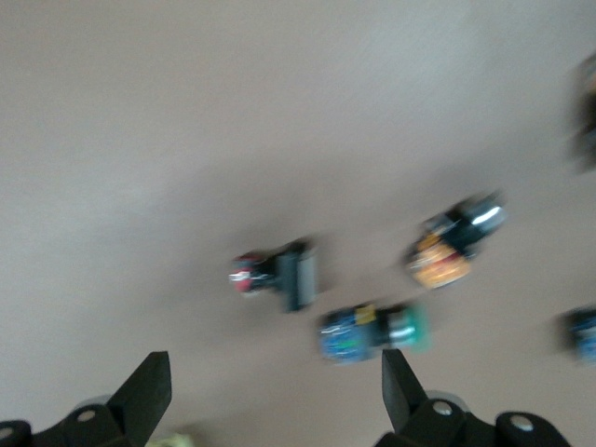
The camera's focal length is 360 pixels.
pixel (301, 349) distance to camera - 12.7 in.
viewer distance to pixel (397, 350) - 5.7 in.
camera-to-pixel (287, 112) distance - 10.7 in.
